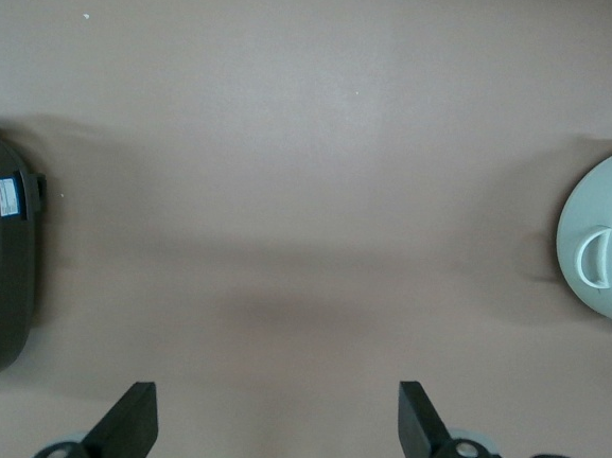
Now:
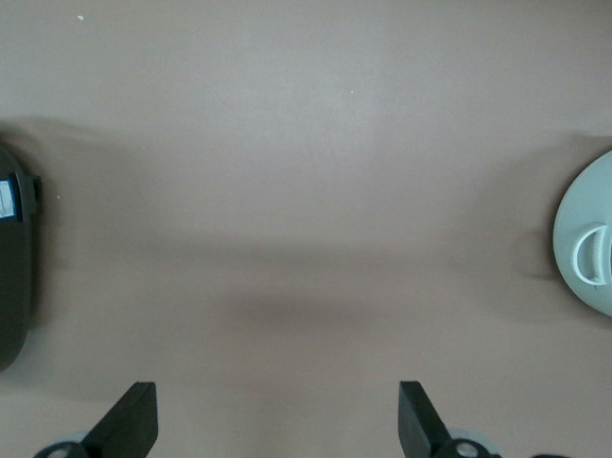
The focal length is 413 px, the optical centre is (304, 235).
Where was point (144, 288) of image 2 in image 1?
[147, 288]
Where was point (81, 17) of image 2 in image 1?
[86, 15]
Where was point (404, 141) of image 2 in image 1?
[409, 142]
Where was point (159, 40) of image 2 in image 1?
[165, 40]
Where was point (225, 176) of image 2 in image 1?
[229, 176]
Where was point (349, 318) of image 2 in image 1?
[352, 319]
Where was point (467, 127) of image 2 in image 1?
[471, 129]
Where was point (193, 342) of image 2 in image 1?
[195, 342]
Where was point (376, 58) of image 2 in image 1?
[381, 60]
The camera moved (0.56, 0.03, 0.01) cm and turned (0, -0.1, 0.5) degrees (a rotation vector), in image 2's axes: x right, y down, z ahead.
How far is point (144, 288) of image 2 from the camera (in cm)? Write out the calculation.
In image 1: (147, 288)
Lens distortion: small
Without the rotation = (147, 288) rotated by (0, 0.1, -0.5) degrees = (148, 289)
Shift in x = 148 - 144 = 4 px, too small to triangulate
Depth by eye ≈ 60.5 cm
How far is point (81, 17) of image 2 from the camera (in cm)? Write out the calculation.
In image 1: (86, 15)
Lens distortion: small
Without the rotation = (86, 15) rotated by (0, 0.1, -0.5) degrees = (85, 17)
Shift in x = 85 - 81 = 4 px, too small to triangulate
Depth by eye ≈ 54.3 cm
